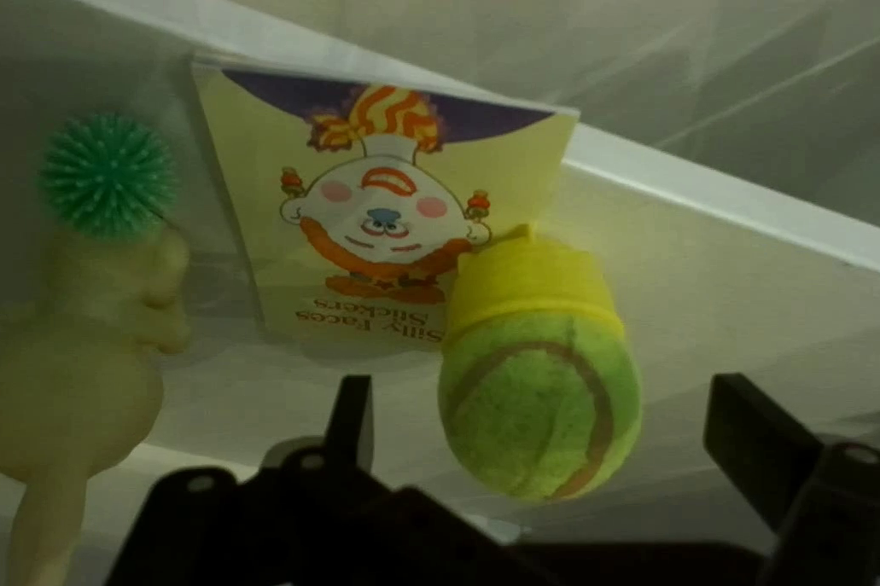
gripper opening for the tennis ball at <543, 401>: 2 inches
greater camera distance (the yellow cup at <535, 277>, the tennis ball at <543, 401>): the yellow cup
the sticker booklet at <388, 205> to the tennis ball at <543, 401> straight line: 3 inches
